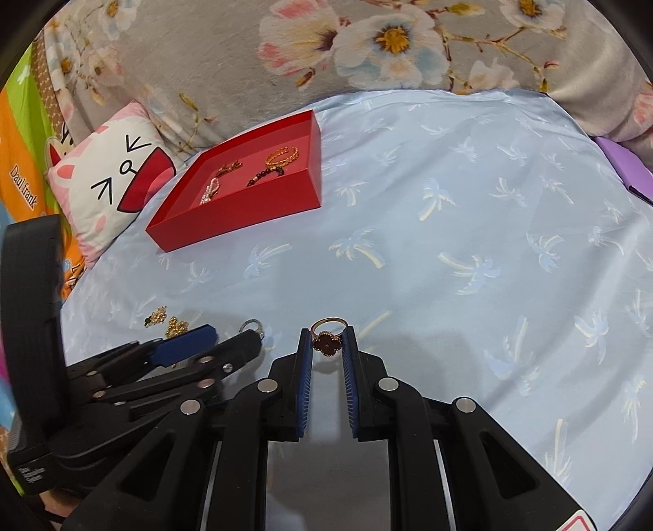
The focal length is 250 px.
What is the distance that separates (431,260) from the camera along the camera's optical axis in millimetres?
184

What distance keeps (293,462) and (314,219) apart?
21.7 centimetres

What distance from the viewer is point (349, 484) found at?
10.2 cm

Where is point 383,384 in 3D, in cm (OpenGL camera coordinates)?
(1.8, -3.6, -7.6)

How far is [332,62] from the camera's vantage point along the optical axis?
37.1 cm

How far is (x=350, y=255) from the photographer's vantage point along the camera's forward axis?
211 millimetres

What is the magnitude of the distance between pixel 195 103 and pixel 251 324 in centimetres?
58.5

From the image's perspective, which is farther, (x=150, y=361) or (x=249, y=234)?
(x=249, y=234)

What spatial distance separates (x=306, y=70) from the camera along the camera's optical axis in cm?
39.0

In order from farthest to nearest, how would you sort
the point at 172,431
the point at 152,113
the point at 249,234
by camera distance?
the point at 152,113, the point at 249,234, the point at 172,431

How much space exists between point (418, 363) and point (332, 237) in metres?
0.138

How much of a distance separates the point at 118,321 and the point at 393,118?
50.7cm

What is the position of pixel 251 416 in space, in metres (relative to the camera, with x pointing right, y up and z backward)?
(-0.022, -0.040, -0.061)

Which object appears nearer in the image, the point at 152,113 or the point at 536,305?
the point at 536,305

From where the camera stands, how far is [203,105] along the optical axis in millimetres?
455

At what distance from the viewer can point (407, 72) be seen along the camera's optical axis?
0.366 metres

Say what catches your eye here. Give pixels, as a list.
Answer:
- cartoon-face pillow [110, 179]
- floral blanket [367, 45]

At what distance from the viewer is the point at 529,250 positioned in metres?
0.161
